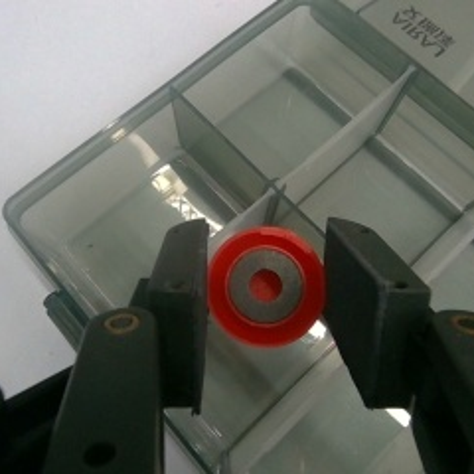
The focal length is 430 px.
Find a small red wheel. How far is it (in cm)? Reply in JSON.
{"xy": [265, 287], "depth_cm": 9.3}
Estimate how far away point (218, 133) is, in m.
0.131
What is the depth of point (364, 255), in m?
0.080
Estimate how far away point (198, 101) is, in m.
0.160
